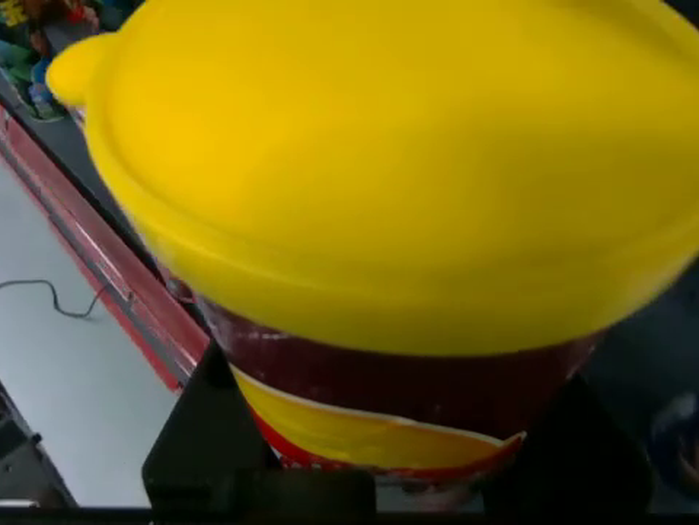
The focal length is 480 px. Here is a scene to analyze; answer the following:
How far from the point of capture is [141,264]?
449mm

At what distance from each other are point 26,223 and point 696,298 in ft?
6.230

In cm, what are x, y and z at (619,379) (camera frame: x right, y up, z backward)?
(20.1, -8.7, -36.4)

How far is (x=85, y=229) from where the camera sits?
49.3cm

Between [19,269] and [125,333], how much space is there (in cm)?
49.9

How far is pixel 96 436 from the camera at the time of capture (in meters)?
1.257

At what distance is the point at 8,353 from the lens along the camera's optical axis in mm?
1404

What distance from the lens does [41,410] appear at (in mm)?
1305

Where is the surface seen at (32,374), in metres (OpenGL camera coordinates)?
(-0.929, -0.328, -1.366)

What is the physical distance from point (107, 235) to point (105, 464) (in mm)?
1004

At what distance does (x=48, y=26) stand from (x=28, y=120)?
0.119 metres

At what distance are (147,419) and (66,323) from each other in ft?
1.478

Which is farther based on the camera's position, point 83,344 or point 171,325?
point 83,344

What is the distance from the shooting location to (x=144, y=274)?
444 millimetres

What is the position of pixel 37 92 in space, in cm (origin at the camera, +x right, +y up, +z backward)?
(-37.6, 20.5, -56.2)

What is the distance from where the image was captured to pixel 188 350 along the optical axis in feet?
1.336

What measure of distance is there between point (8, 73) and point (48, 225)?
1281 mm

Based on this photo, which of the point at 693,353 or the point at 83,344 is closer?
the point at 693,353

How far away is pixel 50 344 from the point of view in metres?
1.415

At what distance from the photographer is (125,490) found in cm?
118.5
